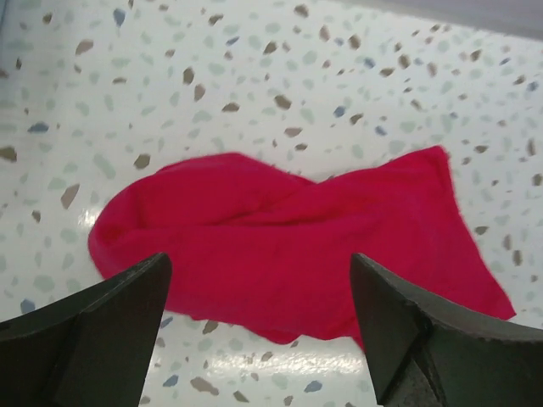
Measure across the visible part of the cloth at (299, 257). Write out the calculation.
Actual span ≈ 16.2 cm
Edges: (297, 176), (302, 333)
Apparent span = √((302 - 297)² + (333 - 176)²) = 157 px
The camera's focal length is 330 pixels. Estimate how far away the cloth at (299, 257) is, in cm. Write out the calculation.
Distance from the camera = focal length × actual span / apparent span = 330 × 16.2 / 157 = 34.1 cm
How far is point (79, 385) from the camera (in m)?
0.08
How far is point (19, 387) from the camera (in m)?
0.06
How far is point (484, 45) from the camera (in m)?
0.46
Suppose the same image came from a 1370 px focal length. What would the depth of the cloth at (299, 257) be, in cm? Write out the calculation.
Distance from the camera = focal length × actual span / apparent span = 1370 × 16.2 / 157 = 141.4 cm
